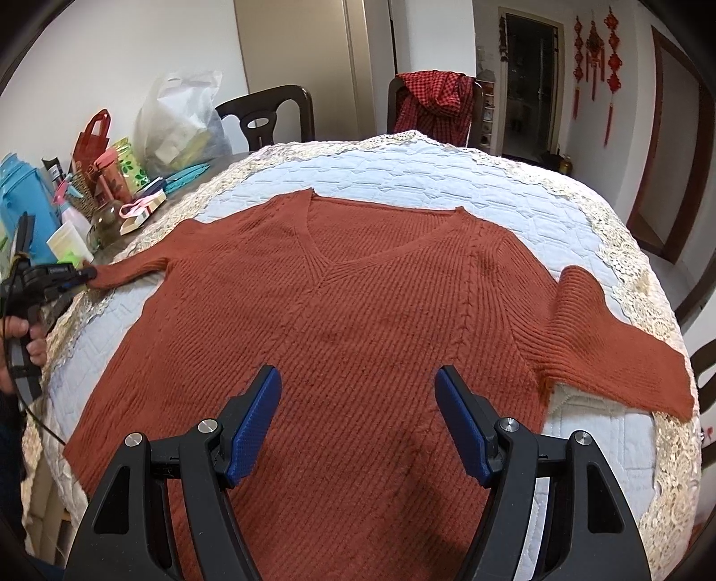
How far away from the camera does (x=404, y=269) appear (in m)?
0.22

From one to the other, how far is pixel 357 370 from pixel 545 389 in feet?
0.39

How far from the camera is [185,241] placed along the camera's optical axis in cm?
27.8

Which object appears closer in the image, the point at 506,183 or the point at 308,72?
the point at 506,183

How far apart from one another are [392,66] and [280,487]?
1500 millimetres

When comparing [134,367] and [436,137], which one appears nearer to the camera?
[134,367]

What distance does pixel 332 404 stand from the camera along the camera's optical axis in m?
0.15

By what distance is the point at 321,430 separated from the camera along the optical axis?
136 mm

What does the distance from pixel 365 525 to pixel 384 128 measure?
48.49 inches

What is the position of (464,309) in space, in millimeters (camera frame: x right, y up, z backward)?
(77, -5, -184)

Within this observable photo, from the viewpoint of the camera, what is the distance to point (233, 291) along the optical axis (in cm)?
22.2

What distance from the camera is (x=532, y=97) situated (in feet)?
7.25

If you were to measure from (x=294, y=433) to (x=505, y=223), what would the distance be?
0.960ft

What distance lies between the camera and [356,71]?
0.79 m

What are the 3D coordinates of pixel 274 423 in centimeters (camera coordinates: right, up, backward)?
(-4.5, -6.9, -14.0)

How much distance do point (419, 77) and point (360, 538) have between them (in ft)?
3.85

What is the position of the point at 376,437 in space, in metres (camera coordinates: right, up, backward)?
(0.011, -0.071, -0.131)

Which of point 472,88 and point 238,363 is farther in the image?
point 472,88

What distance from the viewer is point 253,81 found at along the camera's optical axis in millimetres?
915

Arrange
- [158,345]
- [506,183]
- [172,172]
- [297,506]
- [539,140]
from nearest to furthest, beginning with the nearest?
[297,506], [158,345], [506,183], [172,172], [539,140]

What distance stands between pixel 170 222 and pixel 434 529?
0.52 metres

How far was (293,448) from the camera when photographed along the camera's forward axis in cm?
13.0

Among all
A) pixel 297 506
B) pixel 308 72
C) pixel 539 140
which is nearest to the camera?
pixel 297 506
